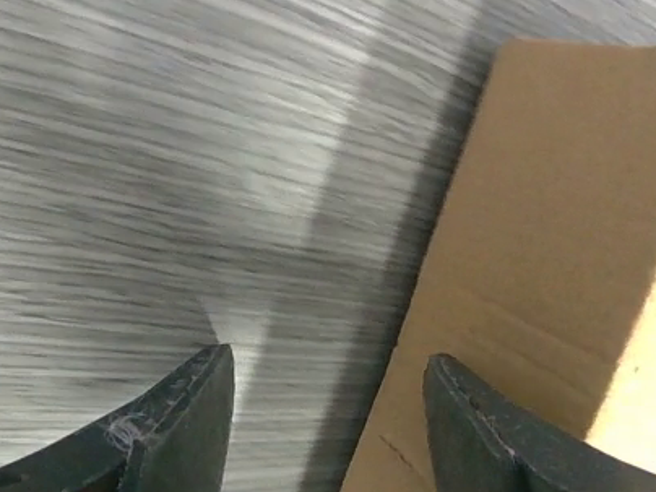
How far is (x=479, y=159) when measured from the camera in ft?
0.521

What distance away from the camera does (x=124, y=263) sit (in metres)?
0.135

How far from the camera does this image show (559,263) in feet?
0.449

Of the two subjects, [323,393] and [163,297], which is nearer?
[163,297]

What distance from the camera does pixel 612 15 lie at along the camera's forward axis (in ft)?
0.589

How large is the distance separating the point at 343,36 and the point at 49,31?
0.060 metres

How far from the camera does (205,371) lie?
4.89 inches

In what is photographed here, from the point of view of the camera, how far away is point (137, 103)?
0.416 feet

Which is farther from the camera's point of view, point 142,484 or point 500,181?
point 500,181

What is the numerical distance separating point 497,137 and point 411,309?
0.161ft

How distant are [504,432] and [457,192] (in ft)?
0.271

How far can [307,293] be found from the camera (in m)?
0.160

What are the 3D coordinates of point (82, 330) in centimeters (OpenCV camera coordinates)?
(-5.2, 1.8, 13.5)

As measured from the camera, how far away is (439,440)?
0.127 m

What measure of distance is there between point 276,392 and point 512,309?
6.3cm

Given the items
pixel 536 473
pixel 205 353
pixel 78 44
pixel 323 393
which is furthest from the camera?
pixel 323 393

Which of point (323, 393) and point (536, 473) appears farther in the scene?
point (323, 393)

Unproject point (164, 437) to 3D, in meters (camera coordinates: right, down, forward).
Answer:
(-0.024, 0.028, 0.091)

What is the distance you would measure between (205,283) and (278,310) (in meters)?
0.021

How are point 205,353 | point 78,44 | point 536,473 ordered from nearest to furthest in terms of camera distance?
point 536,473 < point 78,44 < point 205,353

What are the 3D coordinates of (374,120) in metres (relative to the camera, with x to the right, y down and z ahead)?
(0.011, -0.030, 0.154)

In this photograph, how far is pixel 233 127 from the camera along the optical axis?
137mm
